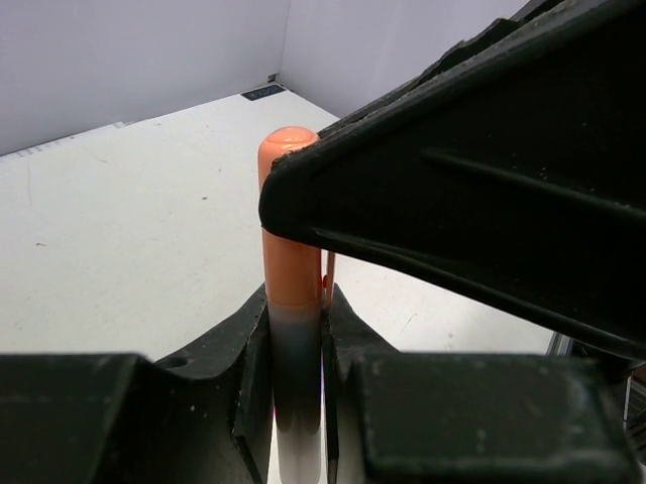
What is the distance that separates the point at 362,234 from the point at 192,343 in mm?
44

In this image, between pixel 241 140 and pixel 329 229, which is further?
pixel 241 140

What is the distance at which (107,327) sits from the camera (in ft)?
1.303

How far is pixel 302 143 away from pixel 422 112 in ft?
0.092

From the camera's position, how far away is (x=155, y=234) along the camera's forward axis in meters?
0.496

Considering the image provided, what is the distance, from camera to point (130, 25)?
59.9 cm

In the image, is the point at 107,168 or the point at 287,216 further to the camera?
the point at 107,168

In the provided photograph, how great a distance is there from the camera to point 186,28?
676 mm

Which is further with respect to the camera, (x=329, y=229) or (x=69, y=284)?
(x=69, y=284)

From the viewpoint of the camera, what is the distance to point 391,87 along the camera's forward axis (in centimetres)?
78.3

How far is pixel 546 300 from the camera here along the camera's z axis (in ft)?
0.251

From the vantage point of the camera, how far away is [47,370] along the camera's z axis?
3.4cm

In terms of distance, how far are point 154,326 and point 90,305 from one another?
0.071 metres

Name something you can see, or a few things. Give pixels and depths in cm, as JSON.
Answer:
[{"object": "orange cap", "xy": [290, 252], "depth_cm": 9.0}]

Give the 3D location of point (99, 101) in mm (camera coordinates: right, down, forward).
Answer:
(-345, -231, 627)

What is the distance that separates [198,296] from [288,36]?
67.5 cm

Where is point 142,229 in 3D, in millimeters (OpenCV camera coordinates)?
(-217, -21, 497)

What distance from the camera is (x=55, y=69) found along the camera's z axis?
1.804 ft
